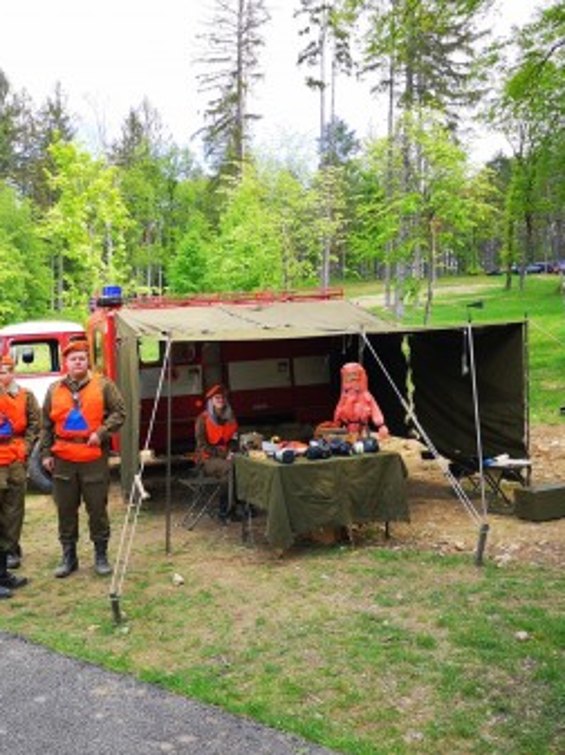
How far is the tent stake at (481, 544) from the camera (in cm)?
660.9
